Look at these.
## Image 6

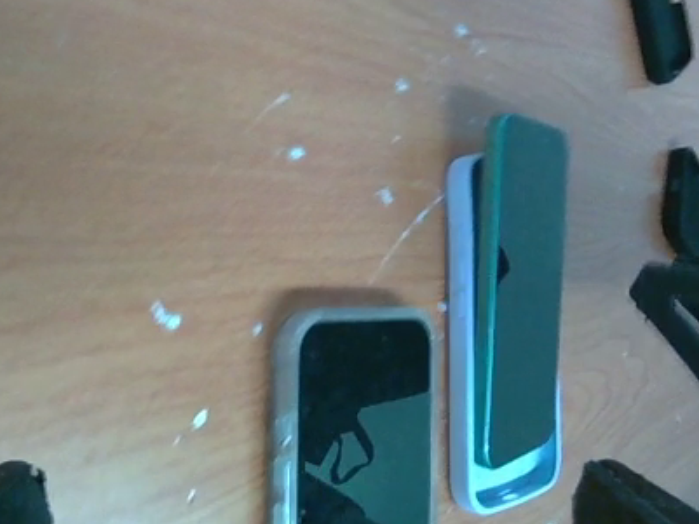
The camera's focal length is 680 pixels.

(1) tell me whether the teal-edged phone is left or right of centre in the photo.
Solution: Right.
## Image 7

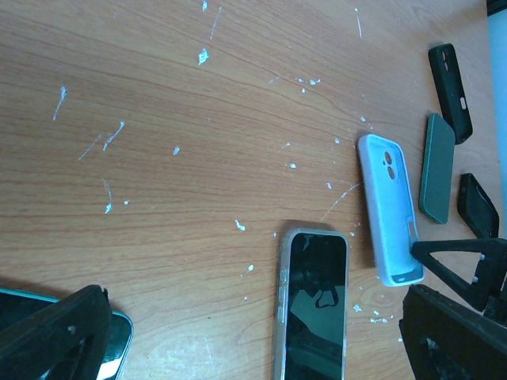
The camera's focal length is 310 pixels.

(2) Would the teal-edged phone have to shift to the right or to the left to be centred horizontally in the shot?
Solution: Left.
